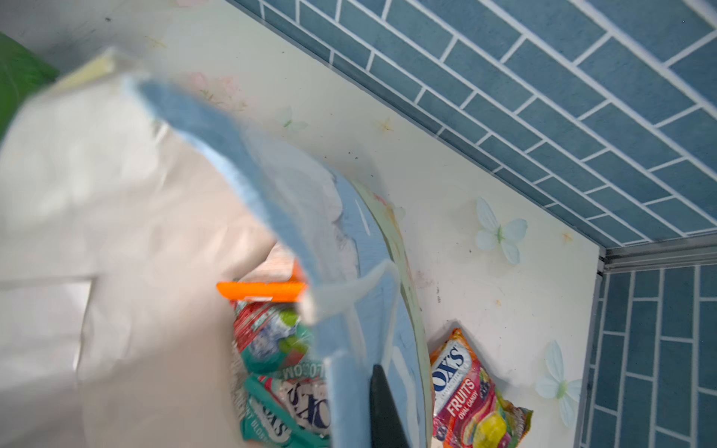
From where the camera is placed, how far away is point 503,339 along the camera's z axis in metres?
0.391

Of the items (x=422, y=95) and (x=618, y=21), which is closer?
(x=618, y=21)

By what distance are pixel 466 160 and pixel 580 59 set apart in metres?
0.185

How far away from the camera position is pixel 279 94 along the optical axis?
0.376m

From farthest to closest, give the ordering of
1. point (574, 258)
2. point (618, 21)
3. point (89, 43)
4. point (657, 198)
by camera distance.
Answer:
point (574, 258) > point (657, 198) > point (89, 43) > point (618, 21)

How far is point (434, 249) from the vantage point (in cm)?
39.0

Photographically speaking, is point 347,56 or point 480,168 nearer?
point 347,56

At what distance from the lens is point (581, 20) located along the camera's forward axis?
247 mm

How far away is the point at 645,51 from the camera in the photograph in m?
0.243

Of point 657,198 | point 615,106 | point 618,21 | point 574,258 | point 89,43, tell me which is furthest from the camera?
point 574,258

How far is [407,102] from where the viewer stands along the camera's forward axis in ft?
1.403

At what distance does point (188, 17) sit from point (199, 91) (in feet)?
0.374

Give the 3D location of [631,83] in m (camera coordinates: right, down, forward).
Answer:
(0.287, -0.149, 0.269)

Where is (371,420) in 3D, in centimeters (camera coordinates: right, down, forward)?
(0.2, 4.7, 6.7)

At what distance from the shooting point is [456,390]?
0.314 meters

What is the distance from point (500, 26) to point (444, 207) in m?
0.220

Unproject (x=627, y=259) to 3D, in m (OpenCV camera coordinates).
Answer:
(0.503, 0.048, 0.477)

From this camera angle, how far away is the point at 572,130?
0.339m

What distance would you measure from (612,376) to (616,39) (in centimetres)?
49.1

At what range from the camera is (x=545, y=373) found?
1.308 feet

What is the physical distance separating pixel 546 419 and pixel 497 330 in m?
0.143

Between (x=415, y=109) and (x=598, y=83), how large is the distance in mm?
233

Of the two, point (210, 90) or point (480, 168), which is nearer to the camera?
point (210, 90)
